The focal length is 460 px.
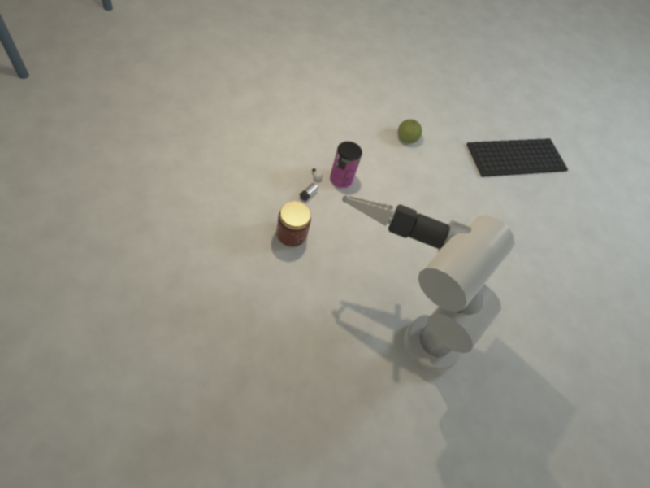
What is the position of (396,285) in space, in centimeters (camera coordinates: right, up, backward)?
(17.6, -10.1, -113.2)

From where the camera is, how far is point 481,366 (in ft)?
3.475

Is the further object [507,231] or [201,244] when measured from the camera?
[201,244]

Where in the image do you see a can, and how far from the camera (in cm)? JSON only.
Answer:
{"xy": [345, 163], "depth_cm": 117.0}

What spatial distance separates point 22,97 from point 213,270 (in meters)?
0.742

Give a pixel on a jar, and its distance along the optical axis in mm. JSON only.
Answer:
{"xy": [293, 224], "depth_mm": 1061}

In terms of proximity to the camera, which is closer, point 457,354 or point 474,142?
point 457,354

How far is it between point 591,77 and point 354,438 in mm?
1594

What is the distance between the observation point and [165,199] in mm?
1150

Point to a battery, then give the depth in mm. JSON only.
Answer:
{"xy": [309, 191], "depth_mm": 1203}

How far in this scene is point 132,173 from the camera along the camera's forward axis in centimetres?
117.3

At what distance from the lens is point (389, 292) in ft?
3.670

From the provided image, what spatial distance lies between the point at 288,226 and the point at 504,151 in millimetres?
766

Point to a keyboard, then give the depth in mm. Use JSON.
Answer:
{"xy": [516, 157], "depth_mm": 1408}

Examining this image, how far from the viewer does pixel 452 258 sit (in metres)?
0.801

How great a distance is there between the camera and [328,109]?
1.407m

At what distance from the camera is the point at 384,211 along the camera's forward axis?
35.66 inches

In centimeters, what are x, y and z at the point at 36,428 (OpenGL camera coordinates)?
(-53.7, -34.3, -85.4)

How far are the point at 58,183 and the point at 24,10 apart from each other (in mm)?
696

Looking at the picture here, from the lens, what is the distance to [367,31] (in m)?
1.640

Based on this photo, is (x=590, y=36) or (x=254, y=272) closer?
(x=254, y=272)
